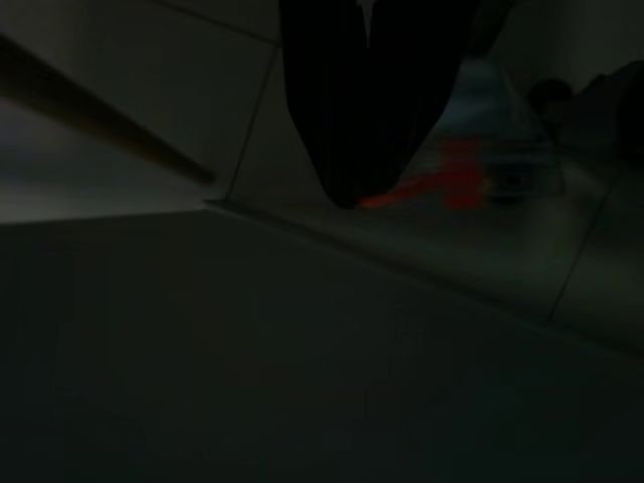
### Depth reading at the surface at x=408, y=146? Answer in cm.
7.8 centimetres

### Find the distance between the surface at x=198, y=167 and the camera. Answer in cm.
66.5 centimetres

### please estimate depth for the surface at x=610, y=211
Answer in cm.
65.2 centimetres

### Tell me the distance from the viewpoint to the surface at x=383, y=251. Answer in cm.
69.3 centimetres

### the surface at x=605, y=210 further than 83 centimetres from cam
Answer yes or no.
No

